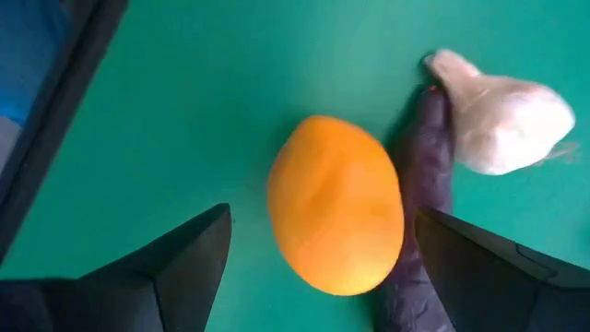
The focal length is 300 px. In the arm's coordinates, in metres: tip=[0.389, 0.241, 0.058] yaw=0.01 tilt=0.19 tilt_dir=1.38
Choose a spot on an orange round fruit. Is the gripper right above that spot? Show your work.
Orange round fruit: pixel (336, 203)
Going straight down, the gripper lands at: (325, 217)
Gap right in the image ≈ 0.003 m
Gap up in the image ≈ 0.006 m
Image right, in the arm's axes = (cos(yaw), sin(yaw)) = (cos(0.01), sin(0.01)) = (1.000, 0.010)
Image up, in the arm's axes = (-sin(yaw), cos(yaw)) = (-0.010, 1.000)
Move = gap right × image right + gap up × image up = 0.003 × (1.000, 0.010) + 0.006 × (-0.010, 1.000) = (0.003, 0.006) m
New position = tip + move = (0.389, 0.241) + (0.003, 0.006) = (0.392, 0.247) m
Length of the move = √(0.003² + 0.006²) = 0.007 m
Lined up (within 0.02 m)? 0.007 < 0.02, so yes
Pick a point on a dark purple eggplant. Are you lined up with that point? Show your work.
Dark purple eggplant: pixel (424, 184)
Going straight down, the gripper lands at: (325, 217)
Gap right in the image ≈ 0.051 m
Gap up in the image ≈ 0.004 m
Image right, in the arm's axes = (cos(yaw), sin(yaw)) = (cos(0.01), sin(0.01)) = (1.000, 0.010)
Image up, in the arm's axes = (-sin(yaw), cos(yaw)) = (-0.010, 1.000)
Move = gap right × image right + gap up × image up = 0.051 × (1.000, 0.010) + 0.004 × (-0.010, 1.000) = (0.051, 0.005) m
New position = tip + move = (0.389, 0.241) + (0.051, 0.005) = (0.440, 0.246) m
Length of the move = √(0.051² + 0.005²) = 0.051 m
Lined up (within 0.02 m)? 0.051 ≥ 0.02, so no
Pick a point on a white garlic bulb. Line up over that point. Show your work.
White garlic bulb: pixel (502, 111)
Going straight down, the gripper lands at: (325, 217)
Gap right in the image ≈ 0.074 m
Gap up in the image ≈ 0.039 m
Image right, in the arm's axes = (cos(yaw), sin(yaw)) = (cos(0.01), sin(0.01)) = (1.000, 0.010)
Image up, in the arm's axes = (-sin(yaw), cos(yaw)) = (-0.010, 1.000)
Move = gap right × image right + gap up × image up = 0.074 × (1.000, 0.010) + 0.039 × (-0.010, 1.000) = (0.074, 0.040) m
New position = tip + move = (0.389, 0.241) + (0.074, 0.040) = (0.463, 0.281) m
Length of the move = √(0.074² + 0.040²) = 0.084 m
Lined up before moving (within 0.02 m)? 0.084 ≥ 0.02, so no
